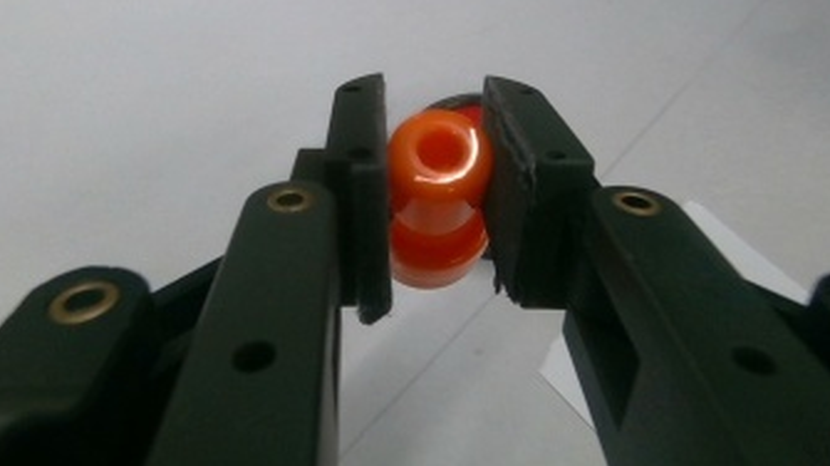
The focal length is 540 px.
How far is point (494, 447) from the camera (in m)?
0.151
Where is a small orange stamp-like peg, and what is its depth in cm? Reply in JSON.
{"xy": [437, 142], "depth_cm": 10.6}
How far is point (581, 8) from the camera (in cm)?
28.3
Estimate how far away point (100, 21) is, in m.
0.220
